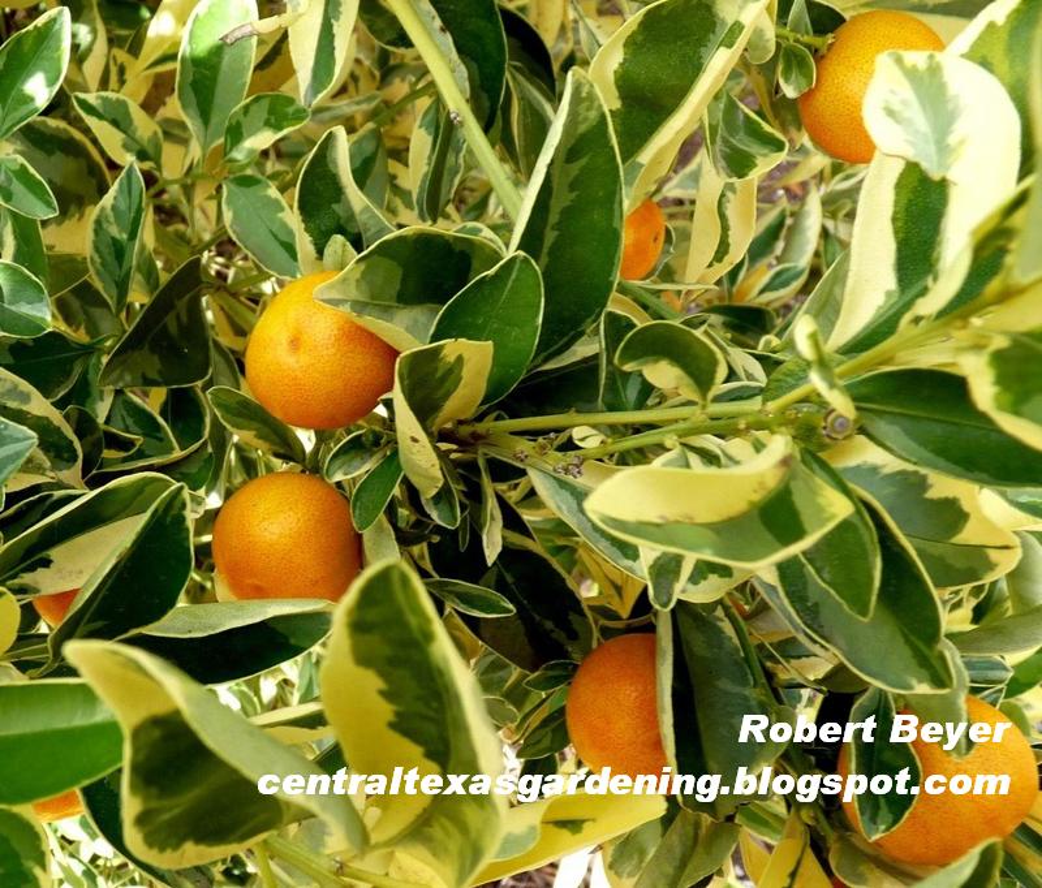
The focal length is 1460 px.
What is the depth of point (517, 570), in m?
0.402
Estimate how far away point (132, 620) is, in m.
0.318
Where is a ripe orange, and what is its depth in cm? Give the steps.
Position in the image: (315, 361)
Opposite edges: (263, 314), (370, 410)
Apparent span = √((370 - 263)² + (410 - 314)²) = 144 px
Physical span ≈ 3.4 cm
Depth = focal length × physical span / apparent span = 1460 × 3.4 / 144 = 34.5 cm
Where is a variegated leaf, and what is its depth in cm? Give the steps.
Position in the image: (412, 720)
Opposite edges: (365, 572), (466, 882)
Apparent span = √((466 - 365)² + (882 - 572)²) = 326 px
Physical span ≈ 5.9 cm
Depth = focal length × physical span / apparent span = 1460 × 5.9 / 326 = 26.4 cm
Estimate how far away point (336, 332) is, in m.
0.336
